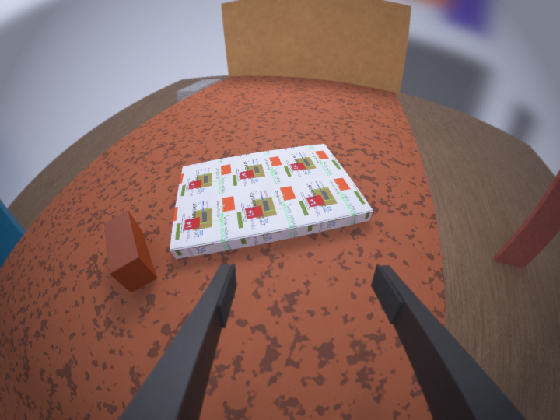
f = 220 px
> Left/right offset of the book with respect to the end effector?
My estimate is 0.032 m left.
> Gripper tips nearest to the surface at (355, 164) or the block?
The nearer one: the block.
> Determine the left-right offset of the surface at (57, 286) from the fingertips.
Should be 0.274 m left.
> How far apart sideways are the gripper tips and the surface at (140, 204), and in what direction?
0.193 m left, more or less.
